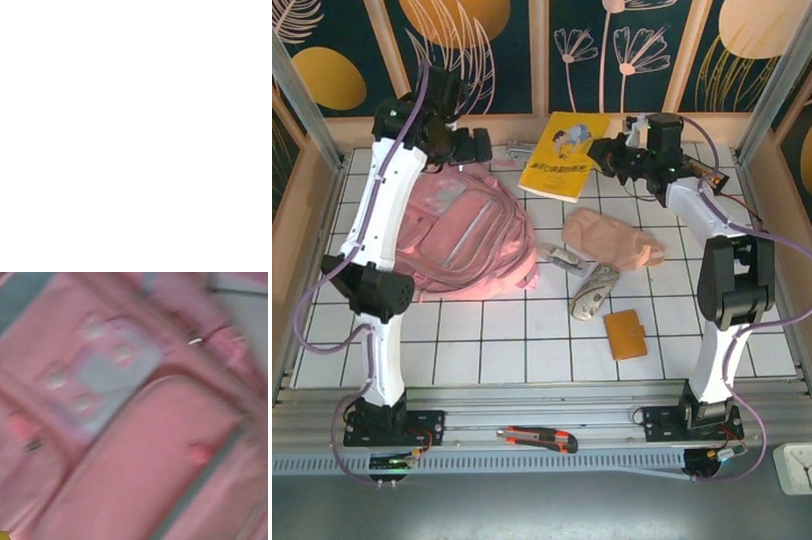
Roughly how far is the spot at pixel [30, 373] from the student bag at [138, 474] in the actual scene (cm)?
14.0 centimetres
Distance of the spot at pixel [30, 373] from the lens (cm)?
34.1 centimetres
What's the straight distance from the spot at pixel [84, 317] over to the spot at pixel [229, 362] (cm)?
14.5 centimetres
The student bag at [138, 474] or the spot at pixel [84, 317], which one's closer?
the student bag at [138, 474]
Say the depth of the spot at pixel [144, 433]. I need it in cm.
30.7 centimetres
